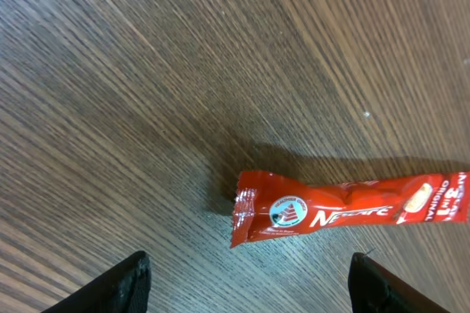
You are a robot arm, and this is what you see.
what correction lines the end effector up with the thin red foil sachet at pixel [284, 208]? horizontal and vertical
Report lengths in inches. 0.5 inches right and 0.3 inches up, then it's aligned.
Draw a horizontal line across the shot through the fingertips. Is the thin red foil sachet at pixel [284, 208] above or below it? The thin red foil sachet at pixel [284, 208] appears above the fingertips in the shot.
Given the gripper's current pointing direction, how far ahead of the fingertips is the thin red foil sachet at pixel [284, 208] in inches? 0.9 inches.
